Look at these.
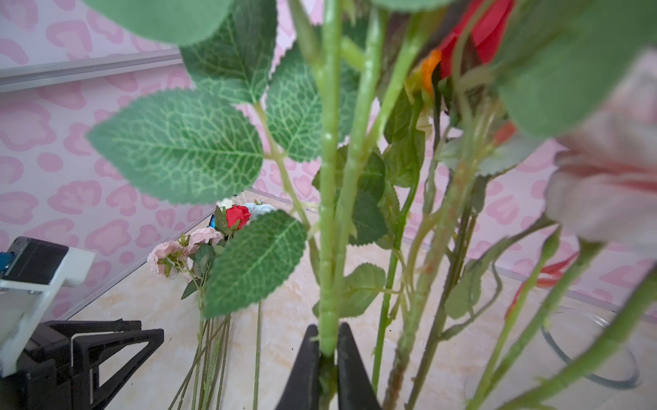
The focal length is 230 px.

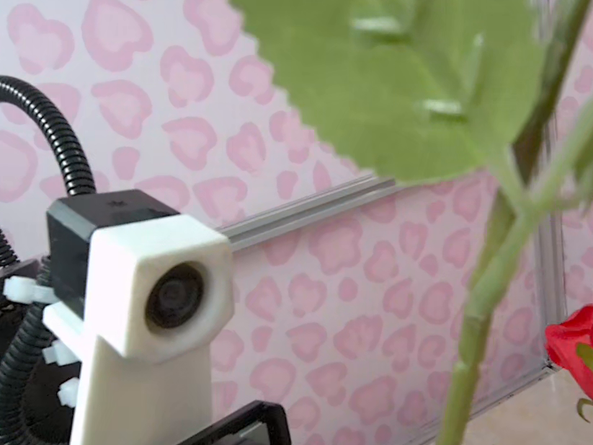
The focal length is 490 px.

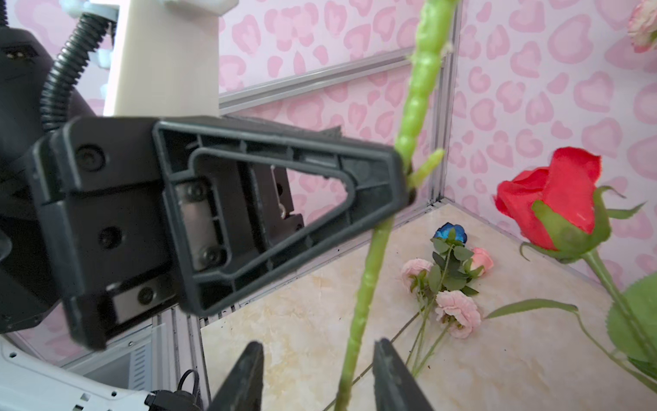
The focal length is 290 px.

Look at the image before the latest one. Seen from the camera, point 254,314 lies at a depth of 70 centimeters.
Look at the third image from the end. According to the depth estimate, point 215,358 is 39 centimeters from the camera.
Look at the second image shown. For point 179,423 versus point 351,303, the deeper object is point 351,303.
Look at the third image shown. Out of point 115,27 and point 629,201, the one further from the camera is point 629,201.
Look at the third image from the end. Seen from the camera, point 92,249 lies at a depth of 55 centimeters.
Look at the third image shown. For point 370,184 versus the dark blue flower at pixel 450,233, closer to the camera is point 370,184.
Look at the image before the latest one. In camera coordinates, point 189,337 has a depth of 14 centimeters.
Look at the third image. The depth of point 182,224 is 9 centimeters.
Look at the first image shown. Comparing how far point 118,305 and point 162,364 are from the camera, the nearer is point 162,364.
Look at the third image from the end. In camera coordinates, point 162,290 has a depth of 51 centimeters.
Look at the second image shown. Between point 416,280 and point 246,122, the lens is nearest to point 246,122.
